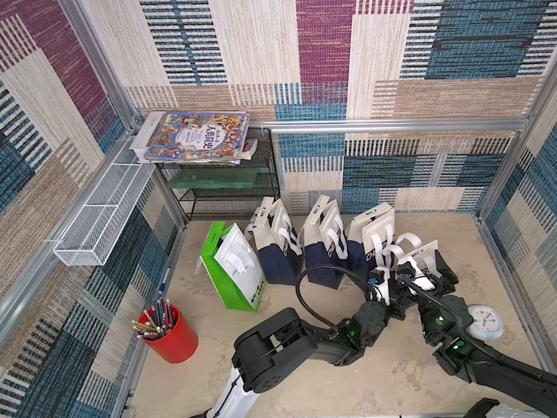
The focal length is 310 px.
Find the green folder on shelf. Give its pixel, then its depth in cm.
(200, 178), 100.3 cm
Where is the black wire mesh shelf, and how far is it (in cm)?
(202, 191), 115.9 cm
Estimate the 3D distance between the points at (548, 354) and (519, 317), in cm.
12.5
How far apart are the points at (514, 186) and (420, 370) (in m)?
0.701
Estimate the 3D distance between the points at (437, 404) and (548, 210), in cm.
64.1
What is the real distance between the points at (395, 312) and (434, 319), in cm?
17.7
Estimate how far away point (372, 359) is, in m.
0.882
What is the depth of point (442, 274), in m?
0.710
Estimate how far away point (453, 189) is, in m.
1.196
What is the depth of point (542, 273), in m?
0.952
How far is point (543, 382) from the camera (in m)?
0.490
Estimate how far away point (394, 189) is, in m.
1.195
